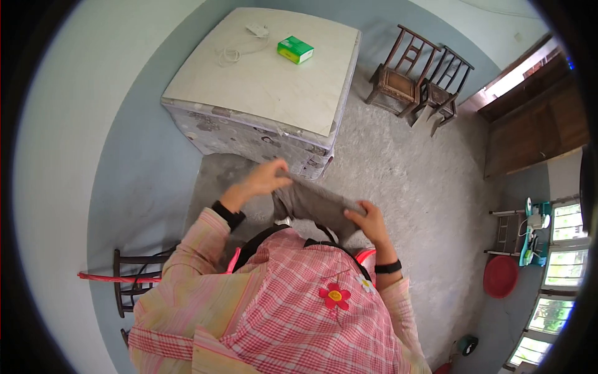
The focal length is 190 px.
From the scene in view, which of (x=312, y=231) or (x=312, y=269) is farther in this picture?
(x=312, y=231)

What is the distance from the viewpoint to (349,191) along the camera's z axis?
4.569 ft

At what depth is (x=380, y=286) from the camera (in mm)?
372

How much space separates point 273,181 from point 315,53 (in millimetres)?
686

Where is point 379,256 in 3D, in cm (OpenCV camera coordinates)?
(18.1, 16.1, 41.2)

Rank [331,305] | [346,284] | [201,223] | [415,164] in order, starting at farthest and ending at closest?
1. [415,164]
2. [201,223]
3. [346,284]
4. [331,305]

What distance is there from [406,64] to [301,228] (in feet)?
5.029

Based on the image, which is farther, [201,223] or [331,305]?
[201,223]

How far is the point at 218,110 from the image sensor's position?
66.5 centimetres

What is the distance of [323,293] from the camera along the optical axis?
8.53 inches

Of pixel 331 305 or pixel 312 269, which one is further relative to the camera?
pixel 312 269

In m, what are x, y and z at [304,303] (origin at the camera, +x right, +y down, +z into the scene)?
(0.002, 0.133, 0.194)

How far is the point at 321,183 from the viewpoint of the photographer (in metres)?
1.392

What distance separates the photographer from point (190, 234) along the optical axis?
1.107 ft

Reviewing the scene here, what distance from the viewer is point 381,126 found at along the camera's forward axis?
147.6 centimetres

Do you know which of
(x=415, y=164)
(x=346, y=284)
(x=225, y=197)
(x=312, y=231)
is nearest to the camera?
(x=346, y=284)

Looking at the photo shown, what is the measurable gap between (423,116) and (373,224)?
150.0cm

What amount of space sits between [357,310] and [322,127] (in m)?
0.620

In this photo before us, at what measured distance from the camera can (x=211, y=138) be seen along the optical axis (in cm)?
101.3

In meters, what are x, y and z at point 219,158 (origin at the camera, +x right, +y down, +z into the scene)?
(-0.601, -0.216, 1.279)

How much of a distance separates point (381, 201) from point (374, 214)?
107.2 centimetres

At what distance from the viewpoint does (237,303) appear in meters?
0.173

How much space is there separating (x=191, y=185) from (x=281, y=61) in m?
0.985
